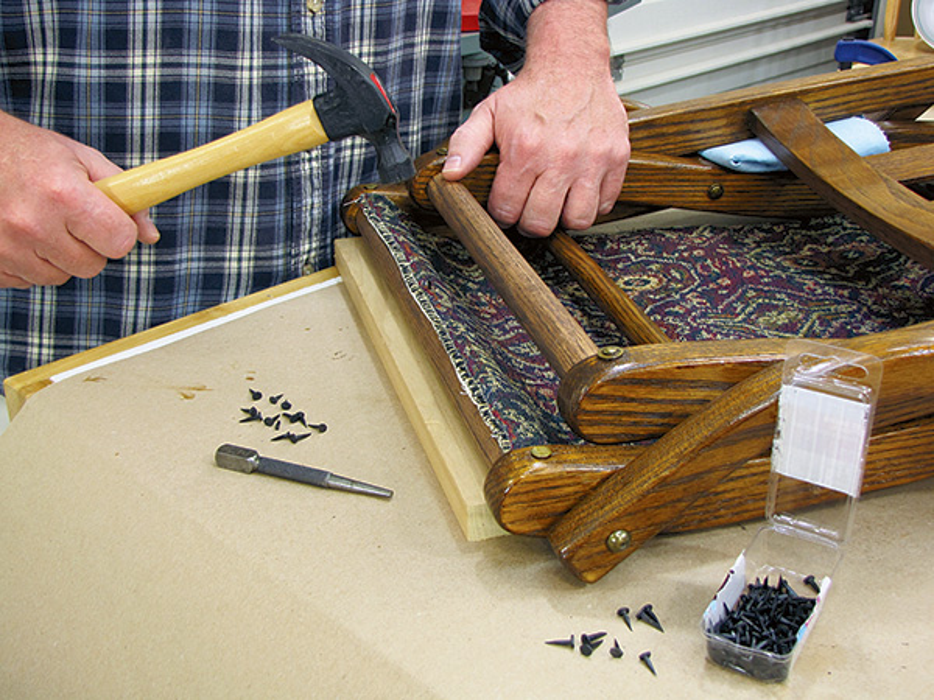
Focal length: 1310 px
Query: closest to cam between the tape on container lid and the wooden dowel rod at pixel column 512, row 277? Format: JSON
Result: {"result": "tape on container lid"}
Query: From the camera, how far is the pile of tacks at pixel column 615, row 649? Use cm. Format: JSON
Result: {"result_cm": 68.5}
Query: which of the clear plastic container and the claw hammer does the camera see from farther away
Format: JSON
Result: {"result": "claw hammer"}
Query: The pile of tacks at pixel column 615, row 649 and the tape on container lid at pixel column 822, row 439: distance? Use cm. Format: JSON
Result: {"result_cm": 15.2}
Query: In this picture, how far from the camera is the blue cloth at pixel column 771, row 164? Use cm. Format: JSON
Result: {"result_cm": 99.6}
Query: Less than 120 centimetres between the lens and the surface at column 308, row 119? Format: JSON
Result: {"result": true}
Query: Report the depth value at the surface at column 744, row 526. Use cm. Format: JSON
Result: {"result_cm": 76.7}
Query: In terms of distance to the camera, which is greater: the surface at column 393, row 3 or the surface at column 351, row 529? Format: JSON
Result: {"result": "surface at column 393, row 3"}
